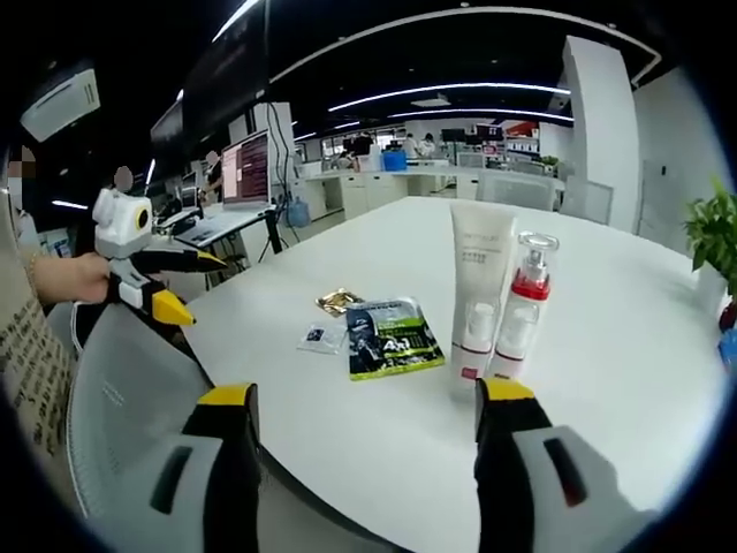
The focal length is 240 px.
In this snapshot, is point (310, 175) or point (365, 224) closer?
point (365, 224)

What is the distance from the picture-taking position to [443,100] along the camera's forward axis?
399.1cm

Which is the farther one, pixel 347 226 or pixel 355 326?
pixel 347 226

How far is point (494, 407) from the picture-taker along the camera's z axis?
78 mm

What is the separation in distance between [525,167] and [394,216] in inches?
143.39

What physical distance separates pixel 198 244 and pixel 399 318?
49.0cm

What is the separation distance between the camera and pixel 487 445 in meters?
0.06

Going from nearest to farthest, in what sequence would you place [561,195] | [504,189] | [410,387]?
1. [410,387]
2. [504,189]
3. [561,195]

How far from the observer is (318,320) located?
0.38 m

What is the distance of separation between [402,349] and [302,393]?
13.7cm

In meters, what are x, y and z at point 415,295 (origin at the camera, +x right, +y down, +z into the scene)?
(0.085, 0.034, 0.413)

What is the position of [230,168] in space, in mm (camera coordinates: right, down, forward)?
(-490, -388, 717)

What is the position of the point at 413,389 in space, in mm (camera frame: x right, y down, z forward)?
(54, 128, 247)

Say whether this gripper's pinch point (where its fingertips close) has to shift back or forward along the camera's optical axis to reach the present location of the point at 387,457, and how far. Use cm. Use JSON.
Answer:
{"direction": "forward", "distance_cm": 5.0}

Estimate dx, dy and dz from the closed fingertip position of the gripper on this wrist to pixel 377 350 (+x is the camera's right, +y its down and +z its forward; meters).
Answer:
(0.003, 0.042, 0.176)

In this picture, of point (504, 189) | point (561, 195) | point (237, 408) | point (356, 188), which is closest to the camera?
point (237, 408)

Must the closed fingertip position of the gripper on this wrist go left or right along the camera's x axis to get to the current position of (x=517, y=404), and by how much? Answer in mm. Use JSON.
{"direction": "right", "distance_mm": 51}

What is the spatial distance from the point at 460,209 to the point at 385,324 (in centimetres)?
20.8

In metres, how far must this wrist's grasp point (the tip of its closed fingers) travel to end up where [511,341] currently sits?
0.11

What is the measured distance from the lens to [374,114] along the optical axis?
4716mm

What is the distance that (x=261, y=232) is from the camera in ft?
7.02

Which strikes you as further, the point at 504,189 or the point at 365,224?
the point at 504,189

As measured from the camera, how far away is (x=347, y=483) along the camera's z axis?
0.514 ft

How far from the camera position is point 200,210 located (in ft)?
4.02

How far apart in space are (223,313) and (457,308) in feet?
1.41

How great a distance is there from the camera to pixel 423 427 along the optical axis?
0.661 feet

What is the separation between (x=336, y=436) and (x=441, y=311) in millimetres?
241
